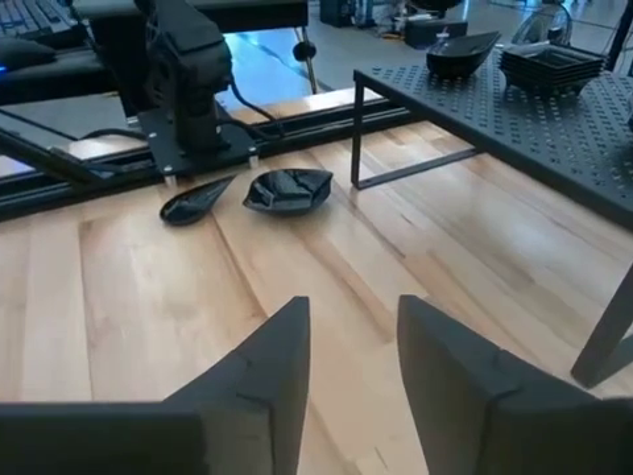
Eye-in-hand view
depth reading for the spot at pixel [405, 263]	41 cm
further back: the spot at pixel [32, 194] or the spot at pixel [384, 420]	the spot at pixel [32, 194]
d(the spot at pixel [496, 228], the spot at pixel [405, 263])	12 cm
sensor-to-spot at pixel [565, 58] distance	34 cm
which nearer the spot at pixel [12, 29] vs the spot at pixel [69, 218]	the spot at pixel [69, 218]
the spot at pixel [496, 228] z-depth	45 cm
